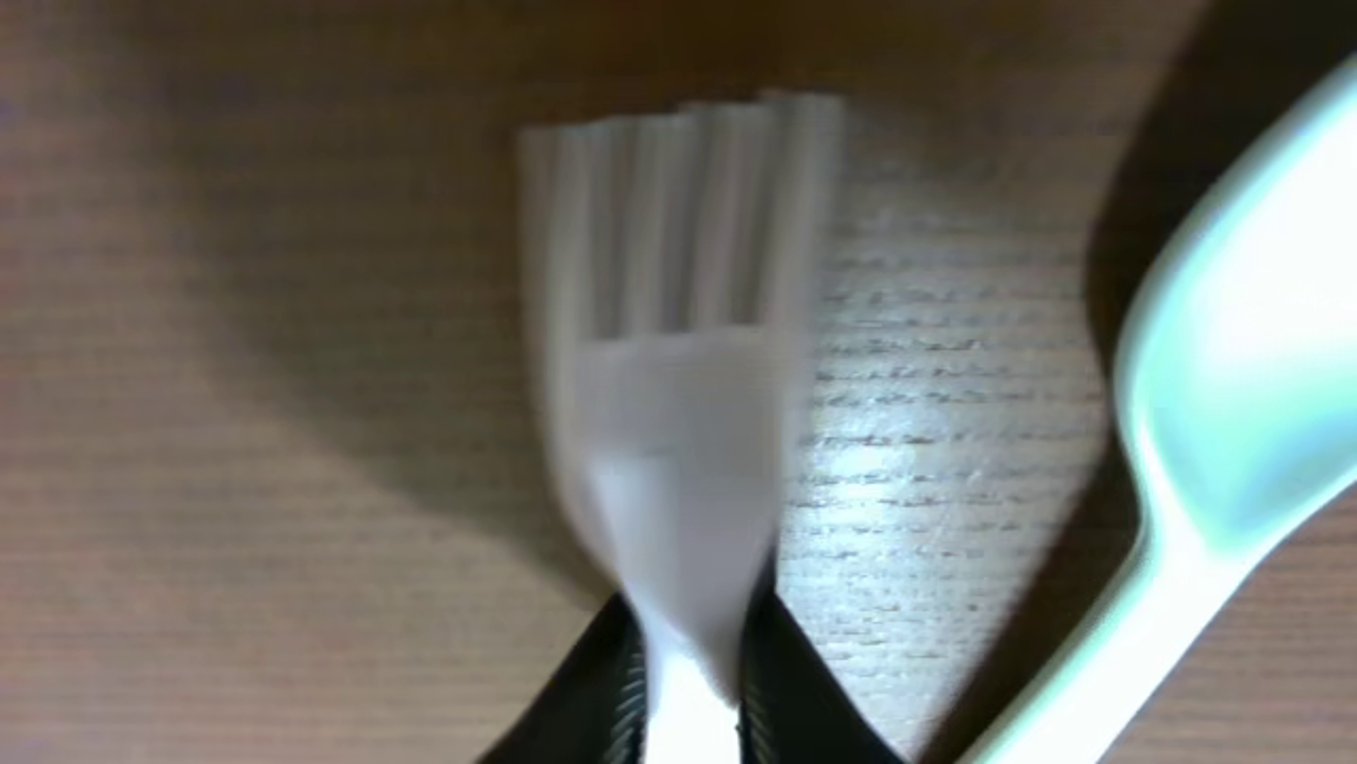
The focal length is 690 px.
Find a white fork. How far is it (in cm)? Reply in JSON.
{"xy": [675, 200], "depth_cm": 6.0}
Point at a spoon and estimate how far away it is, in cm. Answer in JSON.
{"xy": [1237, 353], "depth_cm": 6.3}
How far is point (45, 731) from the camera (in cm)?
11.7
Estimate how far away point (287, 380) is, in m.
0.073
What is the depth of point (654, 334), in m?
0.067
